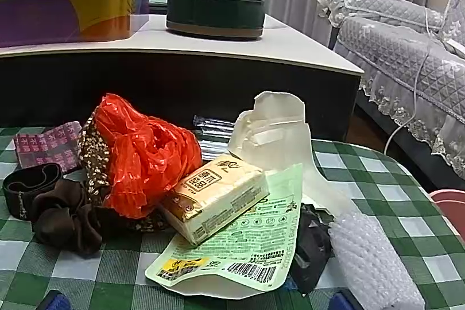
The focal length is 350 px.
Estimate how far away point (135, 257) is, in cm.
24.7
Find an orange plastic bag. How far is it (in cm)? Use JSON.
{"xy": [147, 156], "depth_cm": 23.8}
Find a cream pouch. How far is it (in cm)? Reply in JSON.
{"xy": [276, 127], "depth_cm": 33.5}
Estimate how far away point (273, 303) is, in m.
0.221
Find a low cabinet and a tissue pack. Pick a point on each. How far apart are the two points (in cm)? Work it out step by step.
Low cabinet: at (138, 70), depth ≈ 37.3 cm
Tissue pack: at (216, 196), depth ≈ 24.7 cm
Difference across the image ≈ 16.2 cm
Depth difference = 37.3 − 24.7 = 12.6 cm
Distance = √(difference across the image² + depth difference²) = √(16.2² + 12.6²) = 20.5 cm
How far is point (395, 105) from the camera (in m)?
1.070
